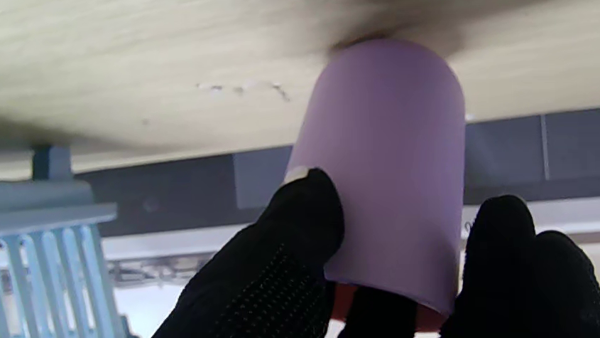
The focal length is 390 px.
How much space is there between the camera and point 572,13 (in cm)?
14.4

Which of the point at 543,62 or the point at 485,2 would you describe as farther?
the point at 543,62

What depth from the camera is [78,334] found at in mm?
307

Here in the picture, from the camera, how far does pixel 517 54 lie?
0.614 ft

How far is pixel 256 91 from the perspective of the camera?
8.78 inches

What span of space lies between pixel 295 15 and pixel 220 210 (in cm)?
43.2

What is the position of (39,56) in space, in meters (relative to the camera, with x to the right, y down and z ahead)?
(-0.094, -0.040, 0.156)

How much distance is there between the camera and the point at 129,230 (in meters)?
0.584

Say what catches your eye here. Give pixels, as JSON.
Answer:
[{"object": "lilac cup", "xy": [386, 159]}]

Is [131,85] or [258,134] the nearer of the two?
[131,85]

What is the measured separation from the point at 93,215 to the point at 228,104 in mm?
165

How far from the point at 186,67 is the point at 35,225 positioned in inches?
6.84

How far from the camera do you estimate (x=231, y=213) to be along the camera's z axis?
53.3 centimetres

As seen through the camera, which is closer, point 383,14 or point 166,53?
point 383,14

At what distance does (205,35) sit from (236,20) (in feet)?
0.054

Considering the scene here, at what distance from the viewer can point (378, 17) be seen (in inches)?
5.42

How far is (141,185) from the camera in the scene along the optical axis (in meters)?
0.580

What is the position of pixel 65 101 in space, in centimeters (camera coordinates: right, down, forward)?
(-11.9, -3.4, 21.6)
